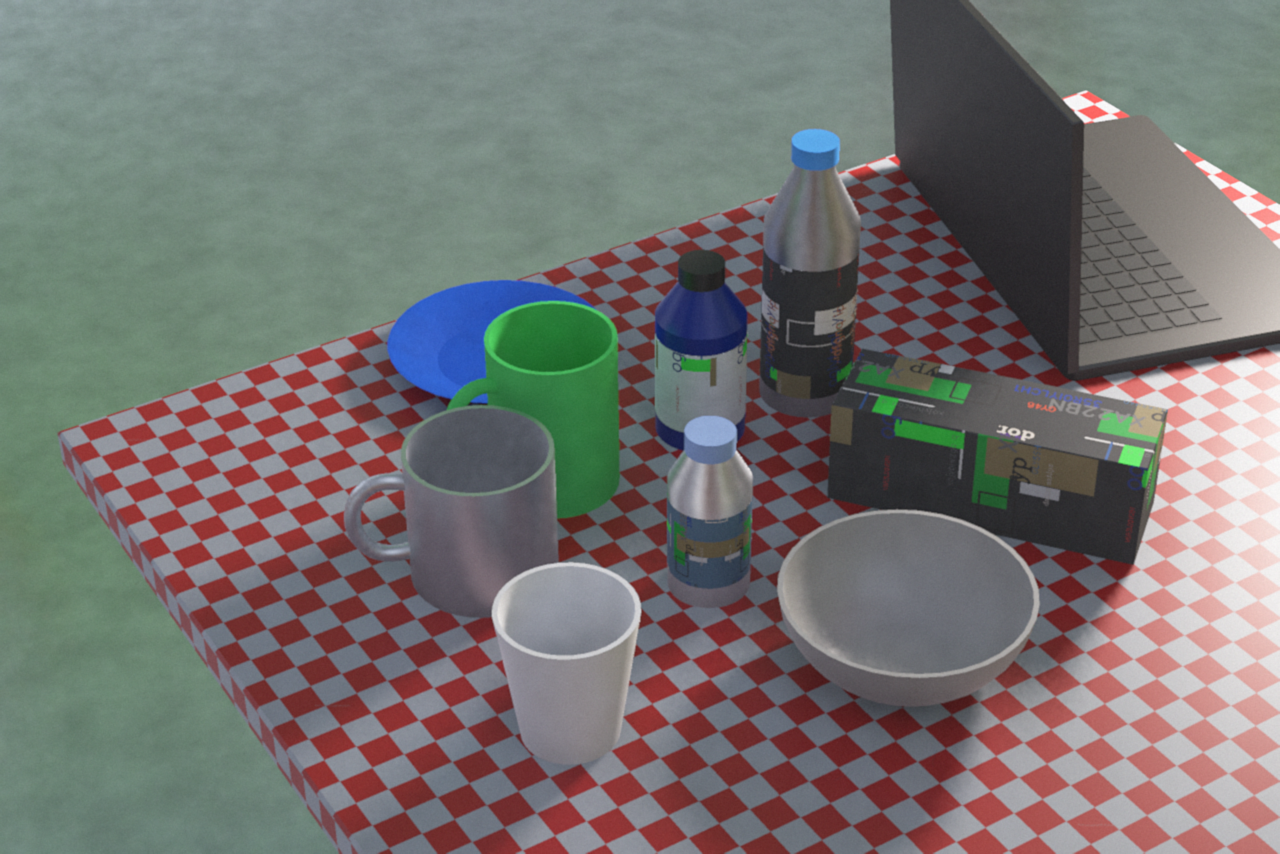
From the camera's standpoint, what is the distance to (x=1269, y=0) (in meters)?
3.573

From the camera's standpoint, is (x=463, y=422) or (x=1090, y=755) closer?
(x=1090, y=755)

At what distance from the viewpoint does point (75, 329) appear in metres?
2.849

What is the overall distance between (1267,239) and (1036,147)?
274 mm

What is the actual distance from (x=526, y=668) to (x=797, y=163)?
1.316ft

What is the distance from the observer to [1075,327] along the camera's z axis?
1.536 meters

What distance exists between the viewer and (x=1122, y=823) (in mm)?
1231

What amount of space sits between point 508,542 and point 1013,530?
31.7 centimetres

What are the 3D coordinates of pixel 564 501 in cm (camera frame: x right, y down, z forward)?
(-4.7, 4.7, 144.1)

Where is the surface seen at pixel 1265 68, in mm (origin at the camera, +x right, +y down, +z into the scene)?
(918, -526, 3389)

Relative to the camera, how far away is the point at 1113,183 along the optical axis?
5.770 ft

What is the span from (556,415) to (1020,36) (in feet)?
7.368

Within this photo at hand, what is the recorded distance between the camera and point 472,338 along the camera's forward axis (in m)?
1.607

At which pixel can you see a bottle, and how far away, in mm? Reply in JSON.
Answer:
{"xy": [699, 349], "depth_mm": 1456}

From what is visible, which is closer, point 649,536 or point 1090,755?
point 1090,755

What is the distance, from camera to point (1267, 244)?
5.528 ft

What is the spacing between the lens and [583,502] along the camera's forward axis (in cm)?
144.7

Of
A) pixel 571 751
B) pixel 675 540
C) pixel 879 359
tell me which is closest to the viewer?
pixel 571 751
